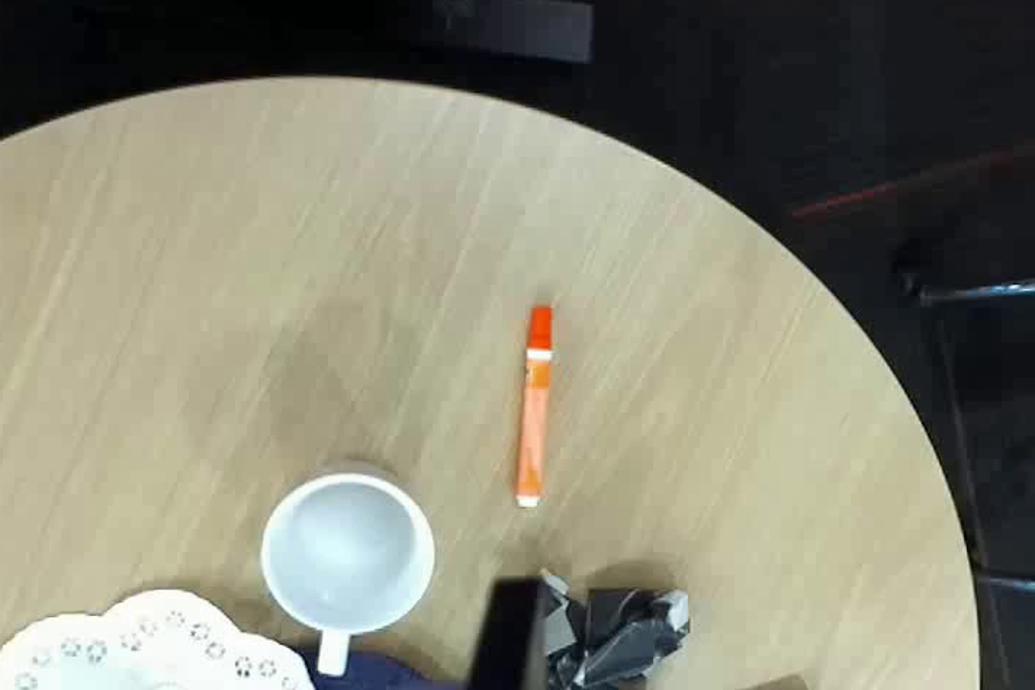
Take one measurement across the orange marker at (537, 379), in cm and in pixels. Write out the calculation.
Physical span ≈ 13.3 cm
Edges: (527, 506), (543, 305)
Span in the image = √((543 - 527)² + (506 - 305)²) = 202 px
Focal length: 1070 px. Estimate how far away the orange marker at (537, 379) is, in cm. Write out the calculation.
Depth = focal length × physical span / span in the image = 1070 × 13.3 / 202 = 70.5 cm
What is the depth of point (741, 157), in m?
1.539
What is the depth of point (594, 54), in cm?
145.0
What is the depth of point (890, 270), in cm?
163.2
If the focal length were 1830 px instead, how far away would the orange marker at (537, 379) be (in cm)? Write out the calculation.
Depth = focal length × physical span / span in the image = 1830 × 13.3 / 202 = 120.5 cm
